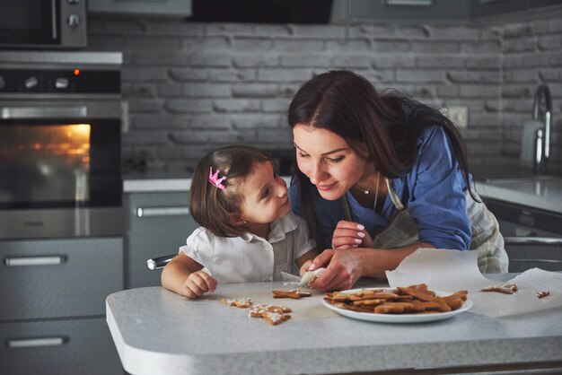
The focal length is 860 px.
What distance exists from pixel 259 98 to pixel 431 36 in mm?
926

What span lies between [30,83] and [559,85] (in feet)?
7.43

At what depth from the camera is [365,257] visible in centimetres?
171

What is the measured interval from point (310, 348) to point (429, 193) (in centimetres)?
77

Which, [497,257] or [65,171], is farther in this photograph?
[65,171]

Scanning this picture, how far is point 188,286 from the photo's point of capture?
1552 millimetres

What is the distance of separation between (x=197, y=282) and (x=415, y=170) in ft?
2.03

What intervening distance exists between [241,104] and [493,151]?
1.33 m

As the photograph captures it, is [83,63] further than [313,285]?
Yes

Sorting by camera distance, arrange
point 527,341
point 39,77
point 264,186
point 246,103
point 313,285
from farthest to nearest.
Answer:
point 246,103, point 39,77, point 264,186, point 313,285, point 527,341

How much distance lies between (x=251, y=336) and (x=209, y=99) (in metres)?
2.80

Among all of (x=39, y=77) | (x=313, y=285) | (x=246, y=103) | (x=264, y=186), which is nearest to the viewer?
(x=313, y=285)

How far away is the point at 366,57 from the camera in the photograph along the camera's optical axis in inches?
163

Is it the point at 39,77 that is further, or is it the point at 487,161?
the point at 487,161

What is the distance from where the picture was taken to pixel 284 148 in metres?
3.97

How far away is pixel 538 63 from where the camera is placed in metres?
4.00

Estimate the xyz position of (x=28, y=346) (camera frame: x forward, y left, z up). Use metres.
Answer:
(3.28, 0.97, -0.61)

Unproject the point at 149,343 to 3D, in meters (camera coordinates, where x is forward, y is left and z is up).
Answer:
(1.24, 0.19, -0.23)

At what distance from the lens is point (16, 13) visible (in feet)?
11.0

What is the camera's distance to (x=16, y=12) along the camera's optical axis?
3342 millimetres

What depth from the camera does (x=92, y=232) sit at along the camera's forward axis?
3385 millimetres

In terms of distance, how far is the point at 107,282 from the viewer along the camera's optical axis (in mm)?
3359

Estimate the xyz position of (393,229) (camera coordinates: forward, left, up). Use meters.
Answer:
(1.98, -0.26, -0.10)
